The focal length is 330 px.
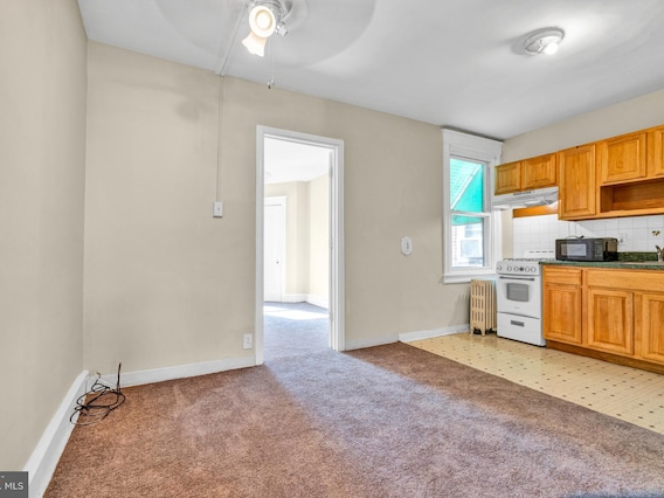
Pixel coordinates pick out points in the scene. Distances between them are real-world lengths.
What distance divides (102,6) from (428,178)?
3.42m

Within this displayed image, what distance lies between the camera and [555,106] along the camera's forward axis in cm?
367

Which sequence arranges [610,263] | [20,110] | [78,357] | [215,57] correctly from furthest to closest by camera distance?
1. [610,263]
2. [215,57]
3. [78,357]
4. [20,110]

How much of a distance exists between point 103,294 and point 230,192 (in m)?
1.25

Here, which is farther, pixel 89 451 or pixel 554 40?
pixel 554 40

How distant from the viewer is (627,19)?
7.49 ft

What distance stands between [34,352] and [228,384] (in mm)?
1382

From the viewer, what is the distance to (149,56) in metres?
2.59

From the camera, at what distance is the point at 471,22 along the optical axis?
2302 millimetres

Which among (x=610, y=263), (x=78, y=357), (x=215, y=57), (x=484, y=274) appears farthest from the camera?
(x=484, y=274)

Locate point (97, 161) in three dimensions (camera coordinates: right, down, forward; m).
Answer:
(-1.73, -0.64, 2.39)

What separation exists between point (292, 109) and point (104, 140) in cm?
164

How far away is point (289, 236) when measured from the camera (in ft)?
23.5

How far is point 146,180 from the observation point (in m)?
2.55

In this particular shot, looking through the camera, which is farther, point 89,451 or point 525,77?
point 525,77

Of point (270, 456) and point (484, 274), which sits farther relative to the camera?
point (484, 274)

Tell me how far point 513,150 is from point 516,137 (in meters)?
0.17

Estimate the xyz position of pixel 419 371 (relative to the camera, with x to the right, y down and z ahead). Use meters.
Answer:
(0.75, 1.06, 2.89)

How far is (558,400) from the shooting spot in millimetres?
2328

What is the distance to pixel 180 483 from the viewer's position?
1.44 m

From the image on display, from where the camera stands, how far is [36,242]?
4.64 ft

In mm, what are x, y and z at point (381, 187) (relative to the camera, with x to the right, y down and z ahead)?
(556, -694, 3761)

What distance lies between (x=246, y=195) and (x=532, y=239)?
12.2 feet
